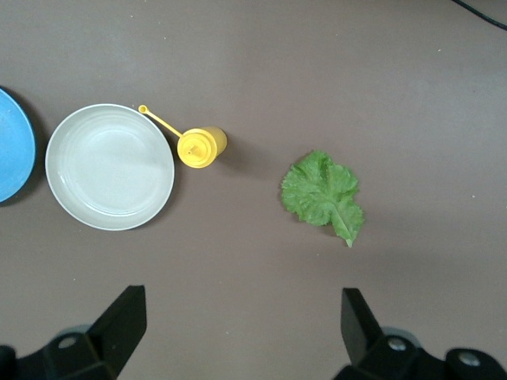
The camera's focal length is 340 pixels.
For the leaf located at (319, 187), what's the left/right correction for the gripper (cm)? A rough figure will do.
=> 10 centimeters right, approximately.
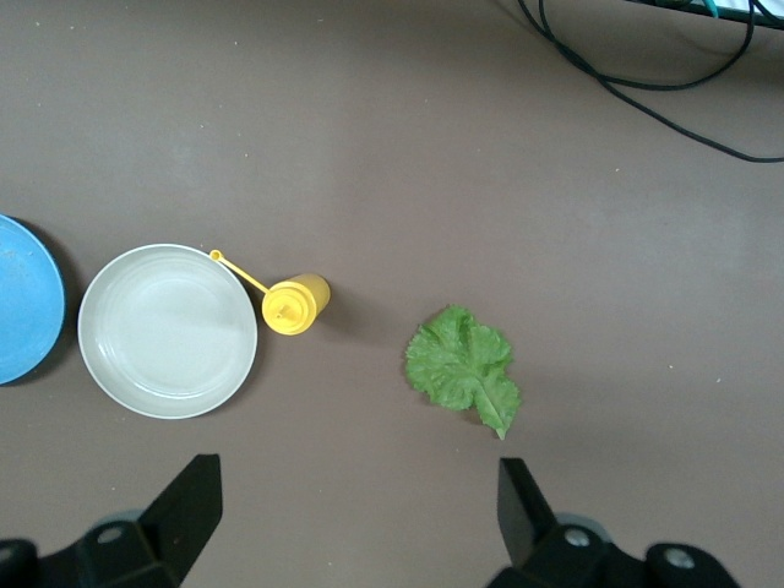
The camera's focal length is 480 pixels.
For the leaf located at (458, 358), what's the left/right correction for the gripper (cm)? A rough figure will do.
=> 9 centimeters right, approximately.
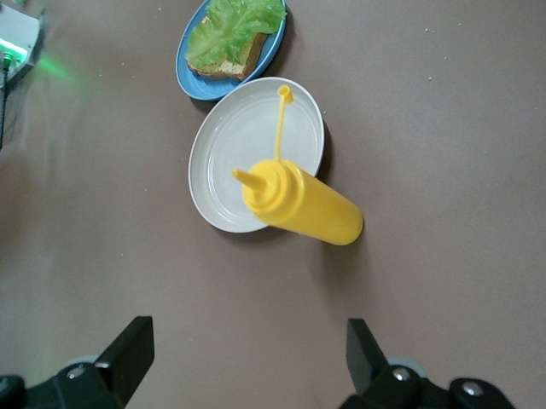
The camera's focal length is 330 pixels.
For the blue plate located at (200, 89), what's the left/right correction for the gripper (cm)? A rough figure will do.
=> 10 centimeters left, approximately.
